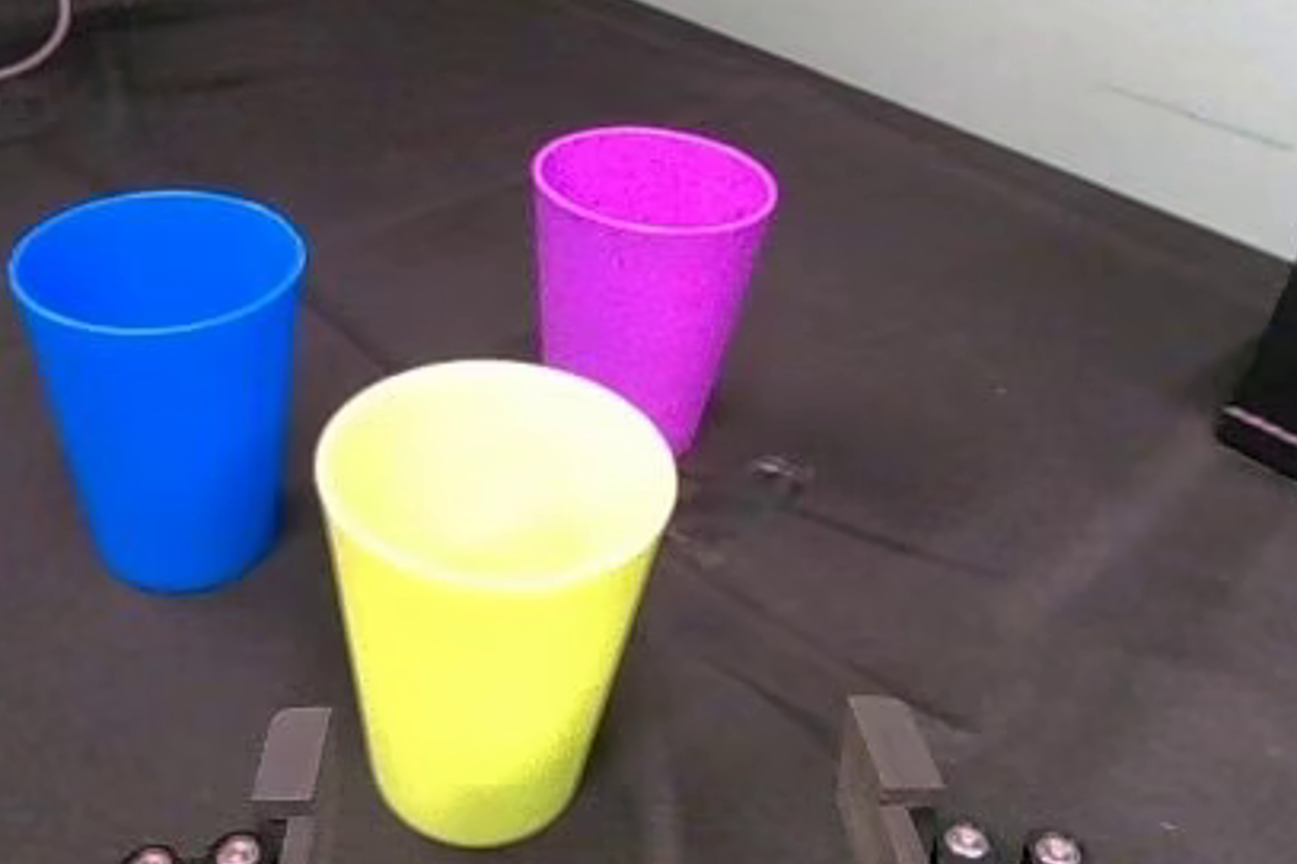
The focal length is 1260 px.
the purple cup at (654,278) depth from viewpoint = 31 centimetres.
deeper object, the blue cup at (164,384) vs the yellow-green cup at (489,597) = The blue cup.
the yellow-green cup at (489,597) - width = 6 centimetres.
longest side of the yellow-green cup at (489,597) = 9 centimetres.
